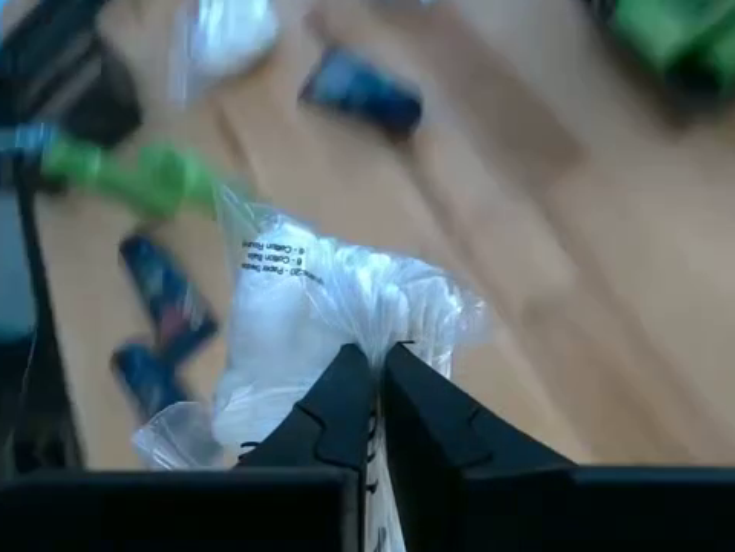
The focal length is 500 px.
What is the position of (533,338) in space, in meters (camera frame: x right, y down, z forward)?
(0.083, 0.031, 0.257)

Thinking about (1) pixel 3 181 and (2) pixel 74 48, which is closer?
(1) pixel 3 181

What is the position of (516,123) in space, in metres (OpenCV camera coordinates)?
(0.084, -0.087, 0.288)

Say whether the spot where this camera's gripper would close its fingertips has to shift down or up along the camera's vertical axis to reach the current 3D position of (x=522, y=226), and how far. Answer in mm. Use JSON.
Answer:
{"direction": "up", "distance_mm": 45}

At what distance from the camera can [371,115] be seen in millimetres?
307

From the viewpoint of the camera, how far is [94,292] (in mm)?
397

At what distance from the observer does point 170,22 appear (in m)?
0.443

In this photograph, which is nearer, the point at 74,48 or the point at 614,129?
the point at 614,129

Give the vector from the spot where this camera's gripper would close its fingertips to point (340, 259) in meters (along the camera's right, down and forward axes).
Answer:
(-0.009, -0.022, 0.009)

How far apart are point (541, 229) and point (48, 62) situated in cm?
49.1

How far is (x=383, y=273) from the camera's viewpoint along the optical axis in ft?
0.380

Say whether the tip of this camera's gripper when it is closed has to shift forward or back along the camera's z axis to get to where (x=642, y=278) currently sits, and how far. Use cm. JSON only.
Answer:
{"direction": "forward", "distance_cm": 13.5}

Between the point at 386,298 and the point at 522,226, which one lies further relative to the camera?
the point at 522,226

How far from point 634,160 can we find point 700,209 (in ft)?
0.126

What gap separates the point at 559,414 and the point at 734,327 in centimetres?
8.3

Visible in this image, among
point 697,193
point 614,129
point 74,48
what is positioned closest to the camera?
point 697,193

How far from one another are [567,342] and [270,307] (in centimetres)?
17.9

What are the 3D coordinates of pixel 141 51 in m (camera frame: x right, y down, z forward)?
(-0.214, -0.212, 0.451)

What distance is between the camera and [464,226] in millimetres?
286

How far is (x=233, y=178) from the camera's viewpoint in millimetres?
366

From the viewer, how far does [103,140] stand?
0.422 metres

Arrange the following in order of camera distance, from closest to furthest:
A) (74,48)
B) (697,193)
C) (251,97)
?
(697,193)
(251,97)
(74,48)

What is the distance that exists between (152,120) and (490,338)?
341 millimetres

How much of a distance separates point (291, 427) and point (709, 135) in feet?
0.874

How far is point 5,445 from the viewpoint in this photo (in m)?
0.319

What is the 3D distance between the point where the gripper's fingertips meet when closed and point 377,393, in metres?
0.019

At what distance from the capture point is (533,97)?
11.34 inches
